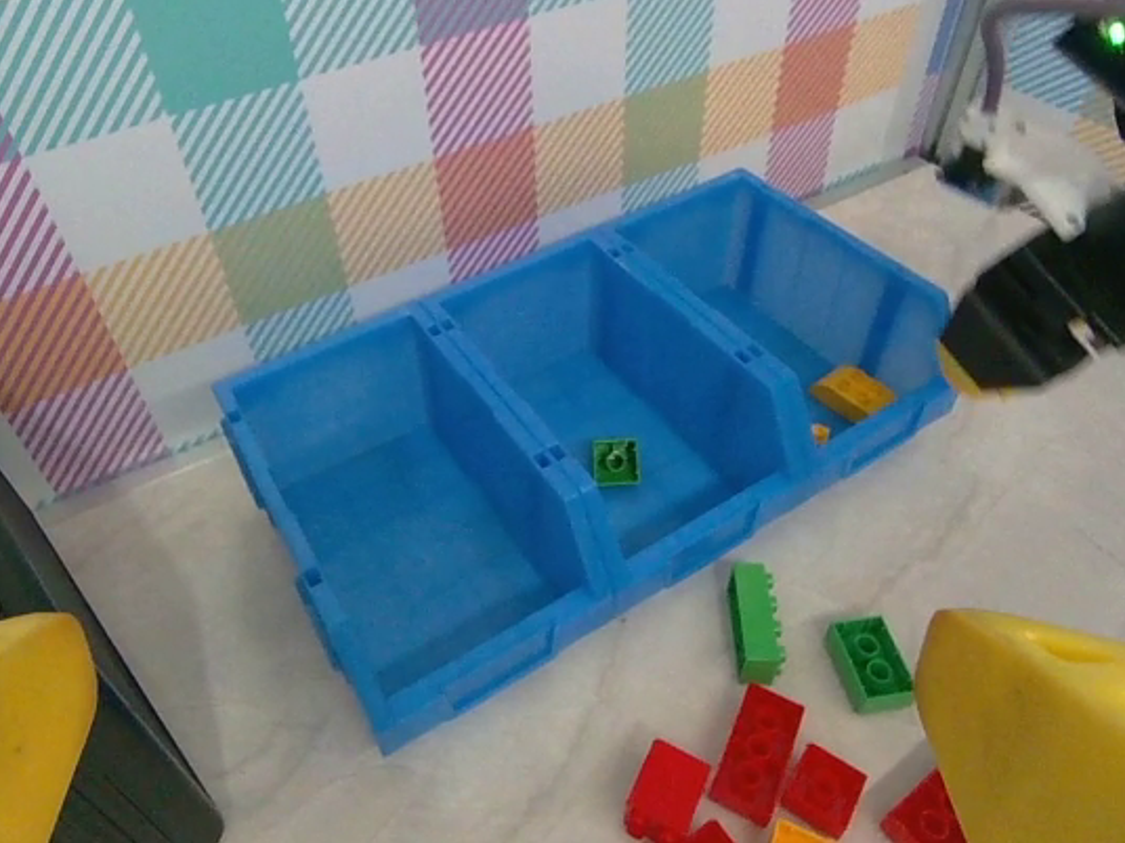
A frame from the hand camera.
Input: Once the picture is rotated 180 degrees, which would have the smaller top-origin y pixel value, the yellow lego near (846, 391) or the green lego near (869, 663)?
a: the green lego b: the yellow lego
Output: a
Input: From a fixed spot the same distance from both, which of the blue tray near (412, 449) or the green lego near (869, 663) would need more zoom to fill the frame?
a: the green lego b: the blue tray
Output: a
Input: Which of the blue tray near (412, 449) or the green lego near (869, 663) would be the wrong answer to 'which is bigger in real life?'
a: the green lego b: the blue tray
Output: a
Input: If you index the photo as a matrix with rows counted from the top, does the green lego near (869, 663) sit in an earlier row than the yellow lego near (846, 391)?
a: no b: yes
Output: a
